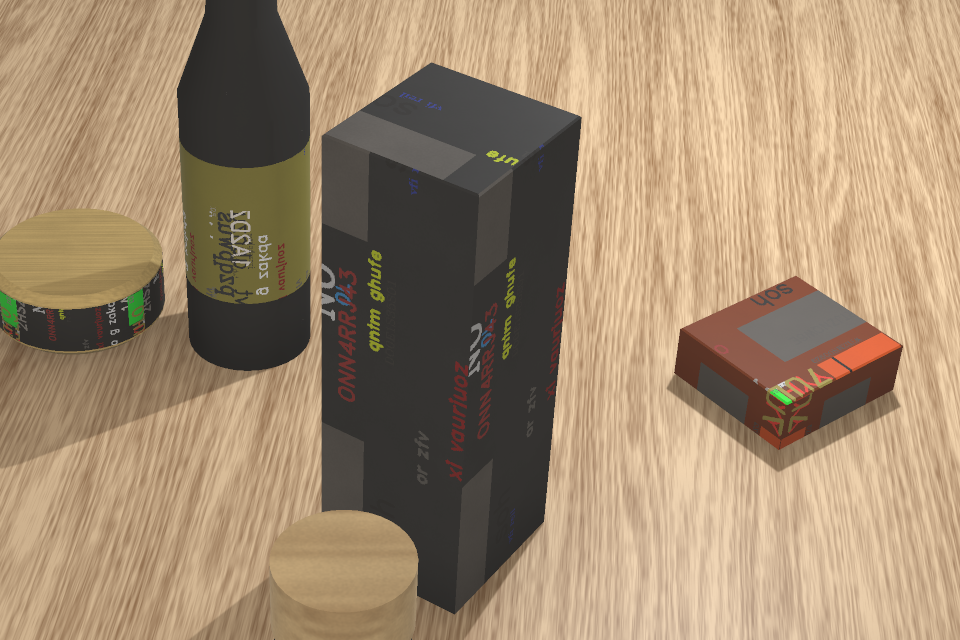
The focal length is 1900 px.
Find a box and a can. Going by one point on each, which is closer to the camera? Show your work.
Box: at (445, 317), depth ≈ 71.0 cm
Can: at (79, 281), depth ≈ 91.4 cm
Depths: 71.0 < 91.4
Closer: box
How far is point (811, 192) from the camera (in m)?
1.080
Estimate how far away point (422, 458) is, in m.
0.756
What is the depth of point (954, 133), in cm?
114.3
